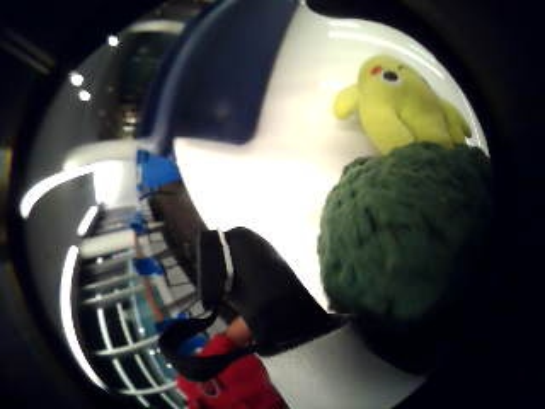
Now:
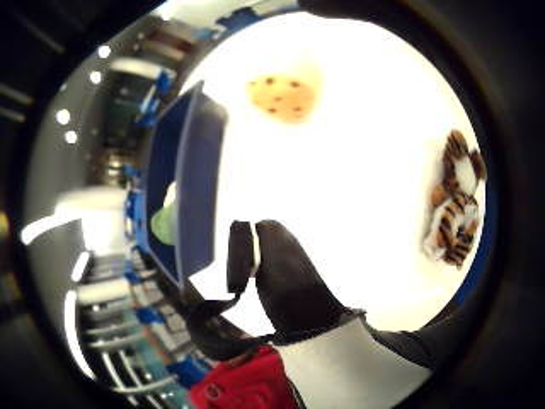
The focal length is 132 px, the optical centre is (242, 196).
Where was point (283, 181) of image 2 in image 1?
out of view
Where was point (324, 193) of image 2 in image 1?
out of view
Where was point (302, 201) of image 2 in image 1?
out of view
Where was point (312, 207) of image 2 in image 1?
out of view
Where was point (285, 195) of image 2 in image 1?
out of view
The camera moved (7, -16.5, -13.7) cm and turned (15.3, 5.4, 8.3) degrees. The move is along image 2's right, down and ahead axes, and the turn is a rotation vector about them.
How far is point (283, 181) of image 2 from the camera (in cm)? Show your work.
Match in image 1: out of view, so can't triangulate
Depth ≈ 20.7 cm
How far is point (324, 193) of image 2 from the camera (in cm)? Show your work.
Match in image 1: out of view, so can't triangulate
Depth ≈ 17.0 cm
